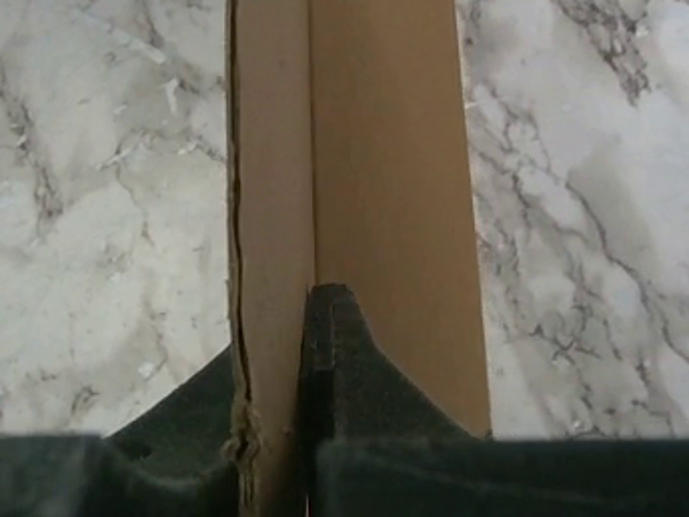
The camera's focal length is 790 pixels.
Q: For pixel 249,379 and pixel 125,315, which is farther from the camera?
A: pixel 125,315
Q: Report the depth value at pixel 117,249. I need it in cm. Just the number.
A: 34.9
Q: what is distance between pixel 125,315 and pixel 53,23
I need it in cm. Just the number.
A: 16.4
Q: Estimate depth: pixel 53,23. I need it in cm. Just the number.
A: 39.4
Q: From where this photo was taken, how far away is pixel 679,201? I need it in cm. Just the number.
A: 31.5
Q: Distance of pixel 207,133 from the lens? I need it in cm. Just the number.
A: 35.9
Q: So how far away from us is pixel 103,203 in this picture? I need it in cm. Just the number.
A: 35.7
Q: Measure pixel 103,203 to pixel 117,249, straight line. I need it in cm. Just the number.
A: 2.4
